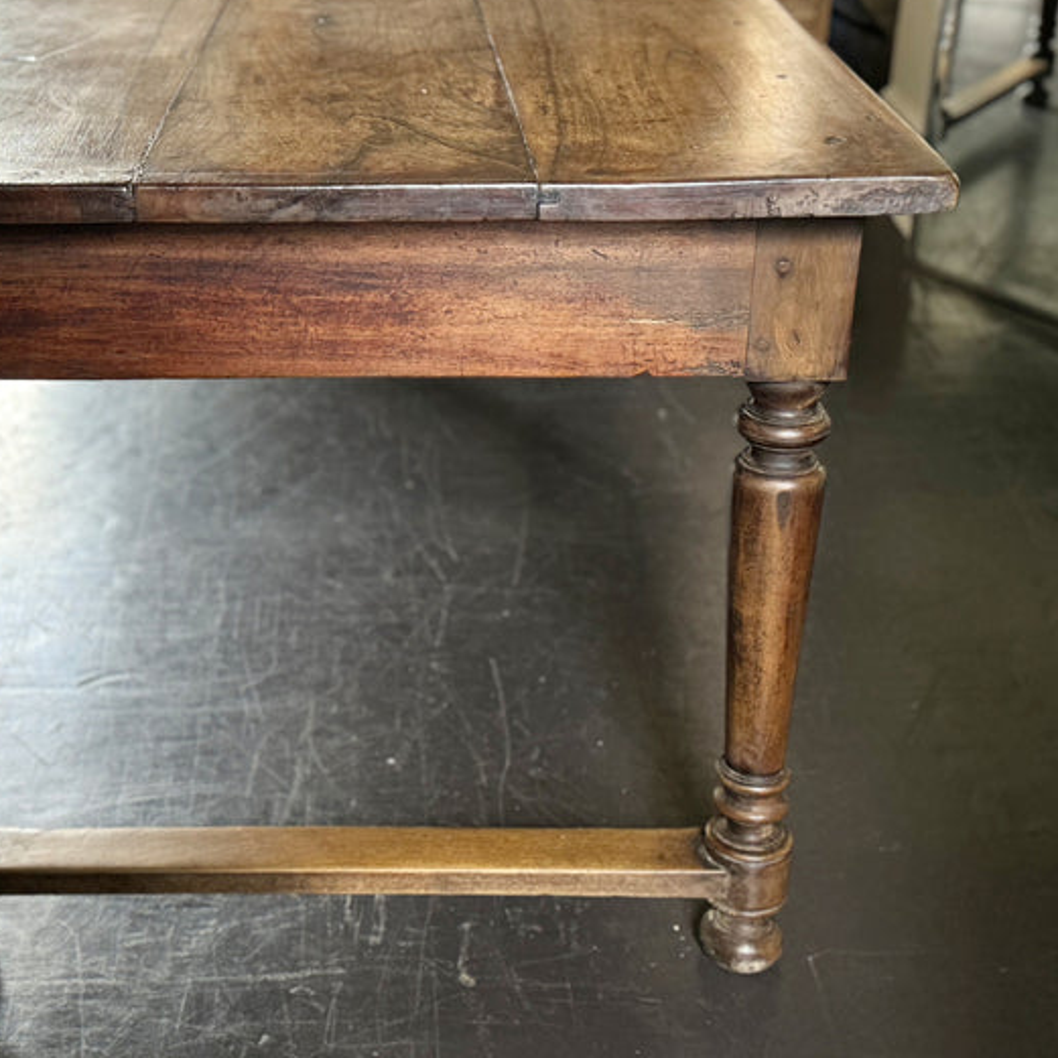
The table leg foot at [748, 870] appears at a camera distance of 229 cm.
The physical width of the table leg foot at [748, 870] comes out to 7 cm.
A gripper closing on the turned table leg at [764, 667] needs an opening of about 6 cm.
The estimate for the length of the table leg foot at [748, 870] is 17 cm.
